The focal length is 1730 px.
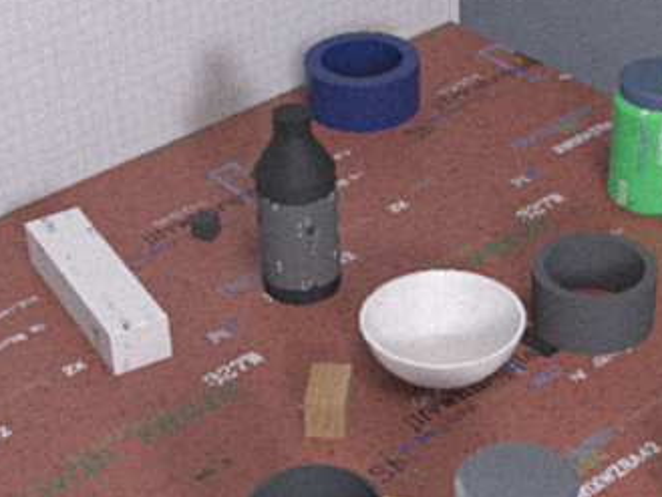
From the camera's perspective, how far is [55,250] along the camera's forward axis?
1.37m

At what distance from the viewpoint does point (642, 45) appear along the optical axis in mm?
2564

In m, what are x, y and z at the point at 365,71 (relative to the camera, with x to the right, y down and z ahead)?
(0.032, -0.167, 1.643)

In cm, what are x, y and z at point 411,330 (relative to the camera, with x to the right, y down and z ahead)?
(6.1, 6.2, 130.8)

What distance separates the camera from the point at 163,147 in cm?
156.9

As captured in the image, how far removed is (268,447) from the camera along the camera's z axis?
1.22 m

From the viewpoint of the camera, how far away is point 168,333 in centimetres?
129.7

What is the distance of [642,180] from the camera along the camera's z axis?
55.90 inches

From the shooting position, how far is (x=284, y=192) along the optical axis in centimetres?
130.0

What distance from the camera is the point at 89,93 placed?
1496 mm

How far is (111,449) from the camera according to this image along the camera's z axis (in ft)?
4.01
